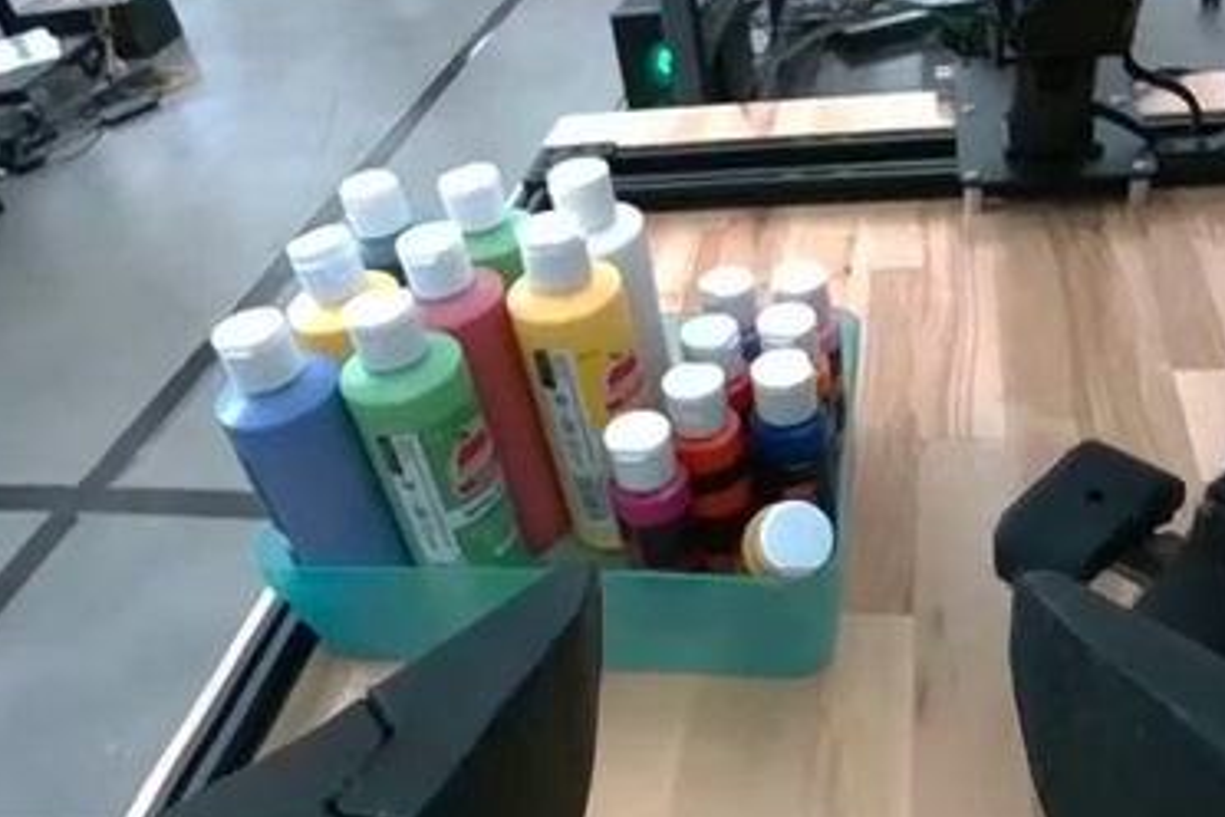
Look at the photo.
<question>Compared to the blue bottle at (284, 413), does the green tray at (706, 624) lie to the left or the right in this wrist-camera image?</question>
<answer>right</answer>
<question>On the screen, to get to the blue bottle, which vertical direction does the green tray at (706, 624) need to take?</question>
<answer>up</answer>
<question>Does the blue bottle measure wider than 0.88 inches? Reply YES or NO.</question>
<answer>YES</answer>
